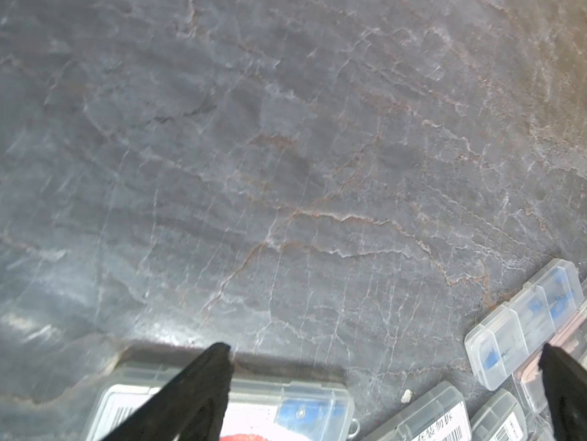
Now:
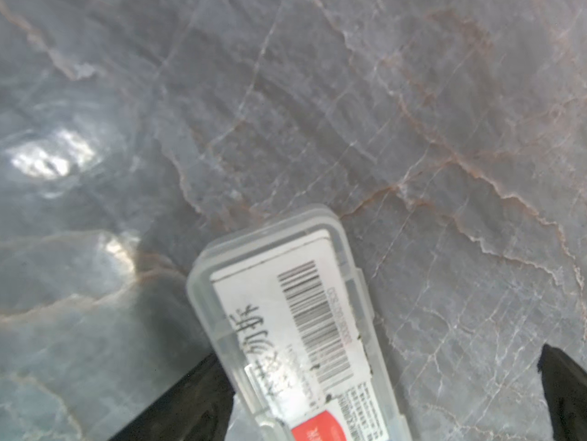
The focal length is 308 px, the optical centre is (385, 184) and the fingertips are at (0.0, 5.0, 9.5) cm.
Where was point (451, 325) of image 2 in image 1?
[339, 310]
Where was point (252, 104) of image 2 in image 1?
[158, 233]
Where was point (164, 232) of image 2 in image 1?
[128, 321]
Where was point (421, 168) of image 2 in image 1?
[277, 225]
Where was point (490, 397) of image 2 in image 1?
[391, 348]
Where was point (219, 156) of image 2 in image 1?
[148, 268]
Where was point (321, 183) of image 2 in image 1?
[215, 258]
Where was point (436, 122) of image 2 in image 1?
[276, 196]
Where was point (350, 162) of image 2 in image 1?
[229, 240]
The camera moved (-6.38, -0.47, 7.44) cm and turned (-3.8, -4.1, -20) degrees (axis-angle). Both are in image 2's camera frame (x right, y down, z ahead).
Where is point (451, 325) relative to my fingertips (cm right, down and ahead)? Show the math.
Match in image 1: (339, 310)
Lens distortion: small
Corrected for the turn = (339, 310) rotated by (3.8, 4.1, 20) degrees = (326, 267)
Parallax in x = 326 - 451 = -125 px
Pixels from centre = 326 - 385 = -59 px
Depth = (focal length * move right - pixels from centre * move ahead) / parallax = (308 * (-6.38) - (-59) * 7.44) / (-125) = (-1965.04 - (-438.96)) / (-125) = -1526.08 / (-125) = 12.2 cm
Right of the camera ≈ 2.6 cm
Down from the camera ≈ 5.2 cm
From the fingertips = (right, down, depth) - fingertips = (2.6, 5.2, 12.2) - (0.0, 5.0, 9.5) = (2.6, 0.2, 2.7) cm
Would closing now pinch that exact spot? no
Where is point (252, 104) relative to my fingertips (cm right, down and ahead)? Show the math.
Match in image 1: (158, 233)
Lens distortion: small
Corrected for the turn = (158, 233) rotated by (3.8, 4.1, 20) degrees = (191, 138)
Parallax in x = 191 - 252 = -61 px
Pixels from centre = 191 - 385 = -194 px
Depth = (focal length * move right - pixels from centre * move ahead) / parallax = (308 * (-6.38) - (-194) * 7.44) / (-61) = (-1965.04 - (-1443.36)) / (-61) = -521.68 / (-61) = 8.6 cm
Right of the camera ≈ -3.8 cm
Down from the camera ≈ -2.1 cm
From the fingertips = (right, down, depth) - fingertips = (-3.8, -2.1, 8.6) - (0.0, 5.0, 9.5) = (-3.8, -7.1, -0.9) cm
Would closing now pinch that exact spot? no
